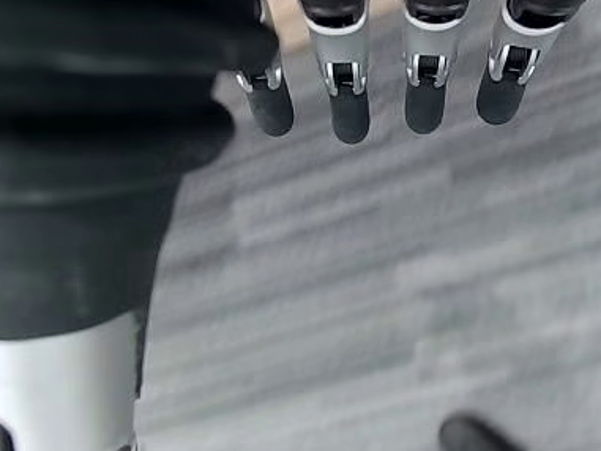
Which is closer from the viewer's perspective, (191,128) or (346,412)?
(191,128)

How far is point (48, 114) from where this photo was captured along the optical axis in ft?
0.180

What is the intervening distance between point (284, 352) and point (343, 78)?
572 millimetres

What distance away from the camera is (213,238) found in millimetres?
761

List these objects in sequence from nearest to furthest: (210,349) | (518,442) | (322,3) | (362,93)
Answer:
1. (322,3)
2. (362,93)
3. (518,442)
4. (210,349)

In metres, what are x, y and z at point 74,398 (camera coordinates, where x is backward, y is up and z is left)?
(-0.079, -0.027, 0.035)

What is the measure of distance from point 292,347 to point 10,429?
62.3 cm

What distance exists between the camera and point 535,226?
62.3 cm

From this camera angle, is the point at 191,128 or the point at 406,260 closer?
the point at 191,128

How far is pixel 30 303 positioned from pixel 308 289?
63.6 cm

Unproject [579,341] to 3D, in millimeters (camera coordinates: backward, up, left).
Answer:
(-577, -139, -336)

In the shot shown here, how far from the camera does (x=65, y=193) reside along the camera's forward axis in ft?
0.194

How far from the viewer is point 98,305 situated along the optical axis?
0.073 meters

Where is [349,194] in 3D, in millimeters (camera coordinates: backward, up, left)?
(-712, 44, -71)

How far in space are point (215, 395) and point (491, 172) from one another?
48.9cm

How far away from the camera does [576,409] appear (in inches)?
22.12

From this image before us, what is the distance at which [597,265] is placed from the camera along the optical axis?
590 millimetres

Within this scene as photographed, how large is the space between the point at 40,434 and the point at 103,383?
1.2cm

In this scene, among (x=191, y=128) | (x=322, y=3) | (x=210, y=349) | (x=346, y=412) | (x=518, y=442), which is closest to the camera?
(x=191, y=128)

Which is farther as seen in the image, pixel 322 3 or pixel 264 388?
pixel 264 388

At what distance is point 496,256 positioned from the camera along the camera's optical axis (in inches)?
24.79

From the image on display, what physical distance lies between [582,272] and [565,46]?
0.310 metres

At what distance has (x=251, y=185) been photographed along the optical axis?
764mm
